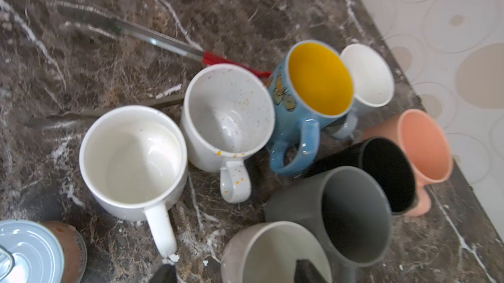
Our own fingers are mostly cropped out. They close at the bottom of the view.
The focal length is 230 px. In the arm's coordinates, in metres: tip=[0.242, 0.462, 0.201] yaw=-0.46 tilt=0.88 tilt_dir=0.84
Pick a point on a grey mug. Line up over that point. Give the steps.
Grey mug: pixel (350, 216)
Spot straight below the gripper: (183, 251)
Gap right in the picture ≈ 0.166 m
Gap up in the picture ≈ 0.032 m
Picture right, in the arm's axes = (cos(yaw), sin(yaw)) = (cos(-0.46), sin(-0.46)) = (0.896, -0.444)
Picture up, in the arm's axes = (-sin(yaw), cos(yaw)) = (0.444, 0.896)
Move = gap right × picture right + gap up × picture up = 0.166 × (0.896, -0.444) + 0.032 × (0.444, 0.896) = (0.163, -0.045) m
Target = tip + move = (0.242, 0.462) + (0.163, -0.045) = (0.405, 0.417) m
Distance to move = √(0.163² + (-0.045)²) = 0.169 m
Lined up already (within 0.02 m)? 0.169 ≥ 0.02, so no
